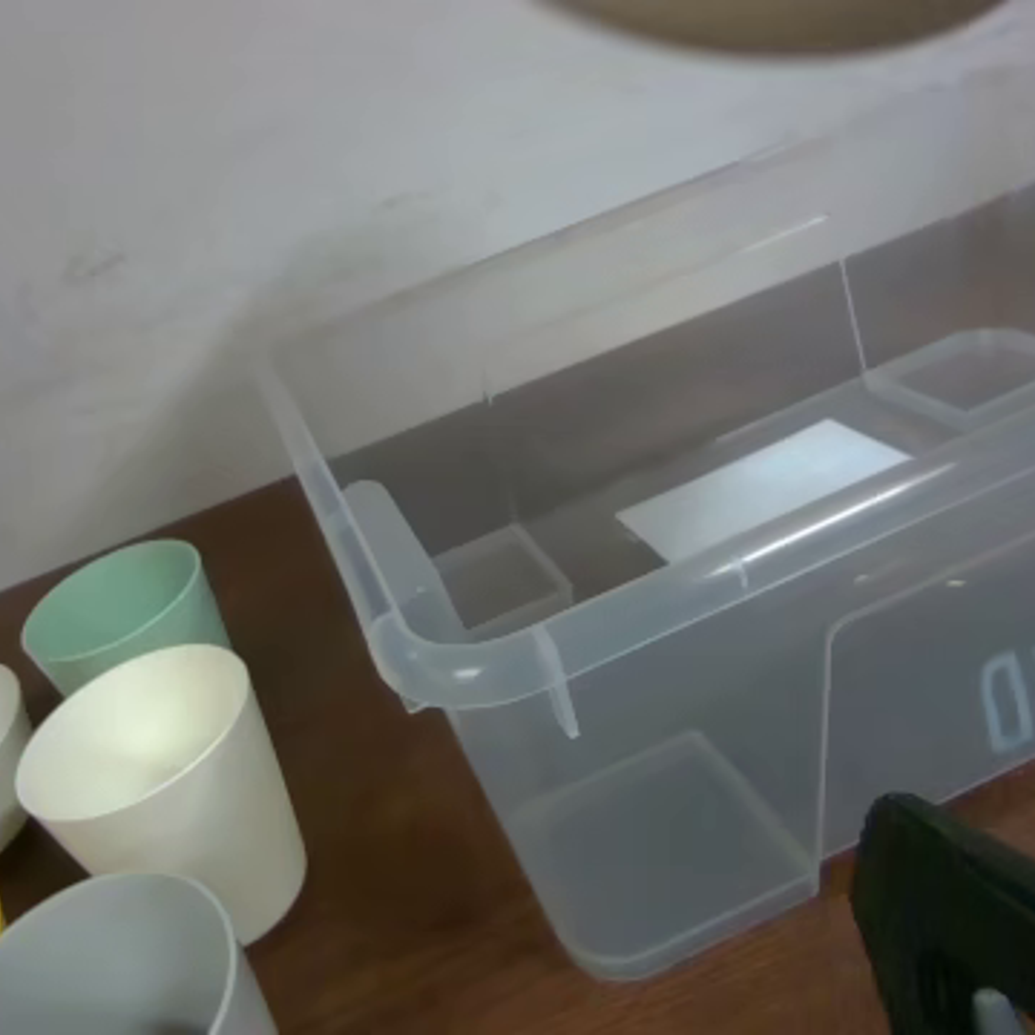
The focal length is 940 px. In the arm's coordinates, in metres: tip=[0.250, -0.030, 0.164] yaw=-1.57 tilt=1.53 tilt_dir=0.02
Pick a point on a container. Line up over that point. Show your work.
Container: pixel (855, 616)
Spot straight below the gripper: below the image
Error right in the image ≈ 0.083 m
Error up in the image ≈ 0.111 m
Image right, in the arm's axes = (cos(yaw), sin(yaw)) = (cos(-1.57), sin(-1.57)) = (0.001, -1.000)
Image up, in the arm's axes = (-sin(yaw), cos(yaw)) = (1.000, 0.001)
Move = error right × image right + error up × image up = 0.083 × (0.001, -1.000) + 0.111 × (1.000, 0.001) = (0.111, -0.083) m
New position = tip + move = (0.250, -0.030) + (0.111, -0.083) = (0.361, -0.113) m
Length of the move = √(0.111² + (-0.083)²) = 0.139 m
Already lined up (within 0.02 m)? 0.139 ≥ 0.02, so no
